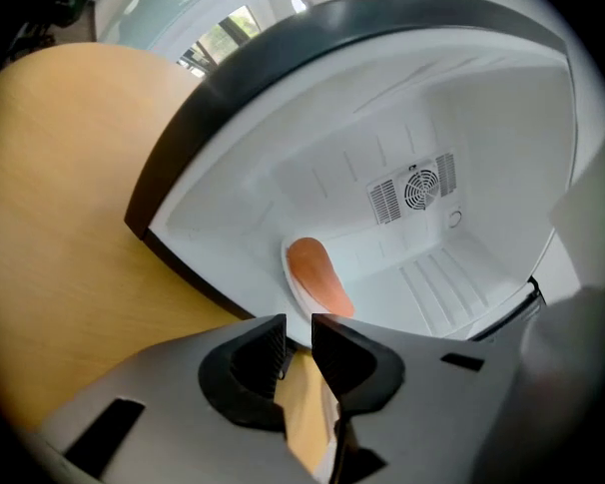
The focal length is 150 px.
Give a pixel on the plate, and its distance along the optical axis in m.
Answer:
[296,290], 0.167 m

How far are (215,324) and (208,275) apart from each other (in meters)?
0.066

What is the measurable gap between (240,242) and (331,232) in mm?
215

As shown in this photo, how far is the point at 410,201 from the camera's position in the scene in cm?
25.6

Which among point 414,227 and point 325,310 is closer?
point 325,310

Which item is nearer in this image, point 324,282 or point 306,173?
point 324,282

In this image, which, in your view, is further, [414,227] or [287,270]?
[414,227]

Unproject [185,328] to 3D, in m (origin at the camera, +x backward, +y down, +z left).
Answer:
(-0.098, 0.075, 0.100)

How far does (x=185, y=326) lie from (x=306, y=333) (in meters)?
0.133

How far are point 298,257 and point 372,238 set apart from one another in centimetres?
22.2

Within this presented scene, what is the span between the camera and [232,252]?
0.118 metres

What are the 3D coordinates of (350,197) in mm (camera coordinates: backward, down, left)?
(-262, -82, -89)

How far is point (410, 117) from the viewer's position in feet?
0.556

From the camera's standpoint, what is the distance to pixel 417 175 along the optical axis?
22.5cm

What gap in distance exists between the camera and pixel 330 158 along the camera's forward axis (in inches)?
8.75

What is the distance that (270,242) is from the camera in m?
0.172

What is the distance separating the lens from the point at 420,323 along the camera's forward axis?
22.8 centimetres

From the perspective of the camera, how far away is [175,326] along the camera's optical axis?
0.092 m
